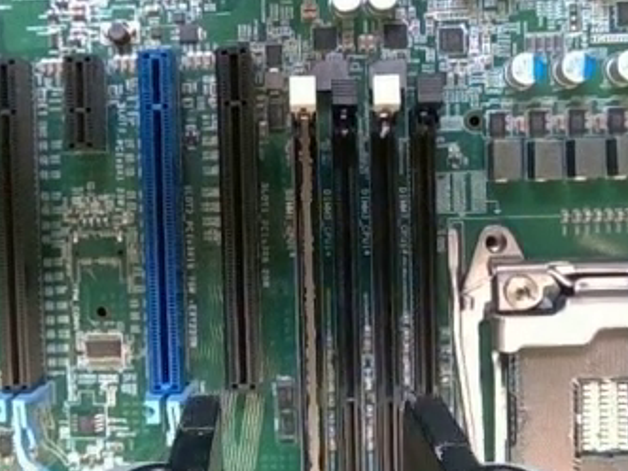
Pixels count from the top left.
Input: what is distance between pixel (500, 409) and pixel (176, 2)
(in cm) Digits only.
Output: 13.9
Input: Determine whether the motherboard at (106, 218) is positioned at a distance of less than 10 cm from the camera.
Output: Nope.
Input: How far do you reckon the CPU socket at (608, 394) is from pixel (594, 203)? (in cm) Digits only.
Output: 5.0
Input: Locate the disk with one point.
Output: Not in view.
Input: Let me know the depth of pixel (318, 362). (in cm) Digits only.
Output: 20.3
